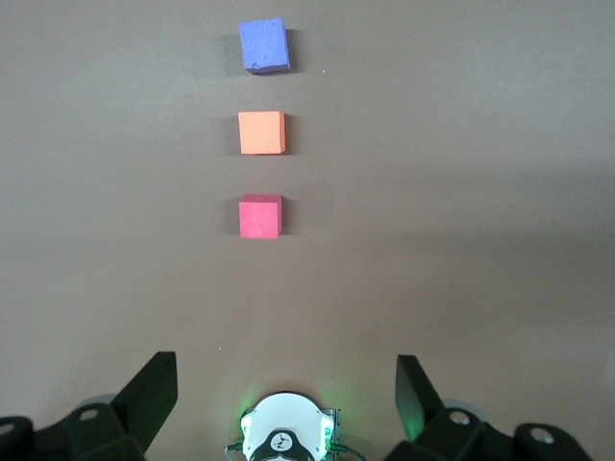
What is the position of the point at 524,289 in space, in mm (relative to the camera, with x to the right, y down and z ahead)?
(388, 100, 672)

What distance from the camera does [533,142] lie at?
1.959 feet

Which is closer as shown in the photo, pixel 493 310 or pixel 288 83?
pixel 288 83

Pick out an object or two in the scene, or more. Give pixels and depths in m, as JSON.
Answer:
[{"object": "orange block", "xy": [262, 133], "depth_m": 0.541}, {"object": "purple cube", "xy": [264, 45], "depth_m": 0.514}, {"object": "red-pink cube", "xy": [260, 216], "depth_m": 0.585}]

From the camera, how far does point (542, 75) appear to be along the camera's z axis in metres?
0.57

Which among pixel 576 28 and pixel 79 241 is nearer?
pixel 576 28

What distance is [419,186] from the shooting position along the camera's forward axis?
0.62m

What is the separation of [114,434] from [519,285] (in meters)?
0.72

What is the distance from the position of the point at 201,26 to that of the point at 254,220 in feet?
1.00

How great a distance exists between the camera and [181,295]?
2.280ft

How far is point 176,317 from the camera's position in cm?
70.9

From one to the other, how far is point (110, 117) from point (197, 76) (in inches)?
6.38

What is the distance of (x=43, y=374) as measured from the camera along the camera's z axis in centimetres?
75.6

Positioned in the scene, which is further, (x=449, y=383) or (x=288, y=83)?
(x=449, y=383)

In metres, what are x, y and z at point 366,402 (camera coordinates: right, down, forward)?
(0.114, 0.343, 0.755)

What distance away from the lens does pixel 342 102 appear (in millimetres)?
588

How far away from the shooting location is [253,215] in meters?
0.59

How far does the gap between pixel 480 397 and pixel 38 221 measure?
903 mm
